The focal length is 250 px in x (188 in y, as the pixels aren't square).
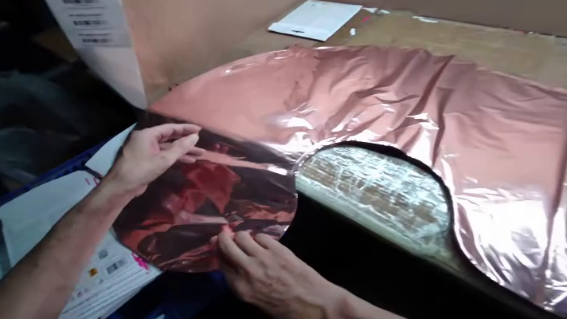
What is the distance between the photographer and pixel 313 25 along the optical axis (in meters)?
0.556

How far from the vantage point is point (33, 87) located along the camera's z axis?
1.902 ft

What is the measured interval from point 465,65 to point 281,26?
1.164 ft

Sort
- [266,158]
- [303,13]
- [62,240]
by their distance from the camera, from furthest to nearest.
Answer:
[303,13], [266,158], [62,240]

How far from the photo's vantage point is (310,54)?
497 millimetres

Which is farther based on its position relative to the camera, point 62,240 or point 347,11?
point 347,11

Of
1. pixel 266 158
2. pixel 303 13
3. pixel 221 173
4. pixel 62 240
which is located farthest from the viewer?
pixel 303 13

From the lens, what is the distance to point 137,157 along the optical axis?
228 millimetres

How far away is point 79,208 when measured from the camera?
0.200 metres

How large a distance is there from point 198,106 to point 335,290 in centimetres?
35.7

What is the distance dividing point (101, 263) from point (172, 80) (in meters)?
0.416

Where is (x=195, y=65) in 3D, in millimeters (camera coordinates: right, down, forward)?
(-180, -262, 479)

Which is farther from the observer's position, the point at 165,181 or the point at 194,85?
the point at 194,85

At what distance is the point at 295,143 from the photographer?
37.8cm

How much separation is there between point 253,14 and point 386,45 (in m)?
0.285

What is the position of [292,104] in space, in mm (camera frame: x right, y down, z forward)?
(13, -119, 421)

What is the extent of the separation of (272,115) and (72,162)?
1.381 feet

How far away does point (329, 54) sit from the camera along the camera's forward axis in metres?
0.500

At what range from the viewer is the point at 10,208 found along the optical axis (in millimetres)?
308

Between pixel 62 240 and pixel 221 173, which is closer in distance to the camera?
pixel 62 240

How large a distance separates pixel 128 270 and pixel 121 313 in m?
0.099

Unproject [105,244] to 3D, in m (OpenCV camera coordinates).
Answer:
(-0.234, 0.153, 0.305)

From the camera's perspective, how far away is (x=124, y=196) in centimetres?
22.4
